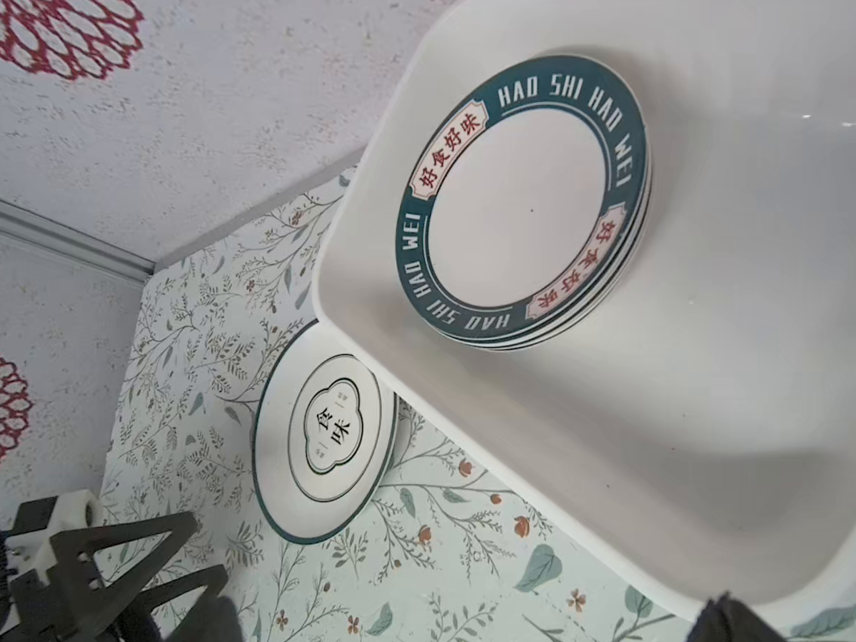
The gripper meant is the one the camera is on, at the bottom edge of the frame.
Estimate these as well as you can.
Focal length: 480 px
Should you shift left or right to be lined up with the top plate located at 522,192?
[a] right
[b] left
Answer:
a
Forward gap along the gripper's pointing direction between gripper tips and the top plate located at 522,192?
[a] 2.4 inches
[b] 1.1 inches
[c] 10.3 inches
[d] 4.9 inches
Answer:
c
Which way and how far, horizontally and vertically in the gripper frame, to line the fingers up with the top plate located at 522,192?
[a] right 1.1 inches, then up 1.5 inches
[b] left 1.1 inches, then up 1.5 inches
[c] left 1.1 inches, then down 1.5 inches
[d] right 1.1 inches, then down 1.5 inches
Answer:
a
